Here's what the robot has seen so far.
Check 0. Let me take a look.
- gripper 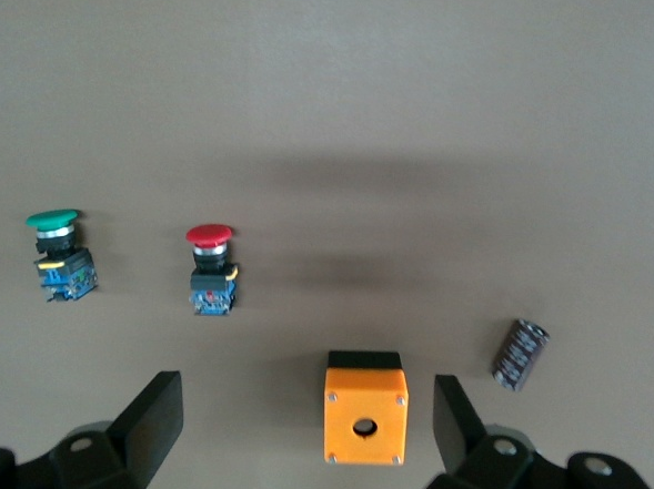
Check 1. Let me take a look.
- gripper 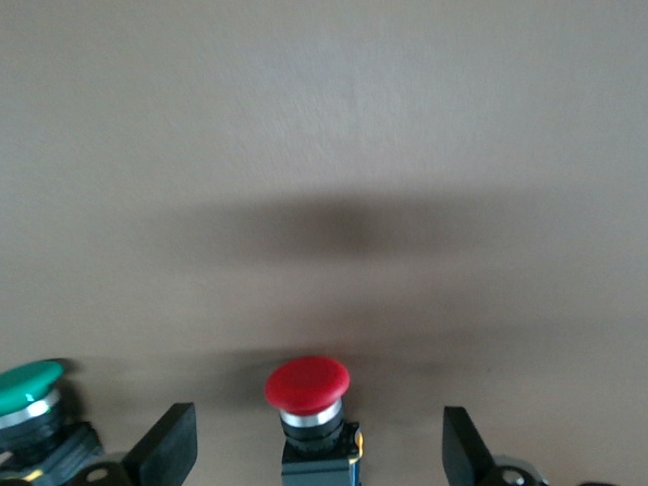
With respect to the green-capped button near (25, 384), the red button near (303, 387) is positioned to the right in the frame.
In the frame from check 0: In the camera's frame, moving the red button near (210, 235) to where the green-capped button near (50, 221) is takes 136mm left, 12mm up and 6mm back.
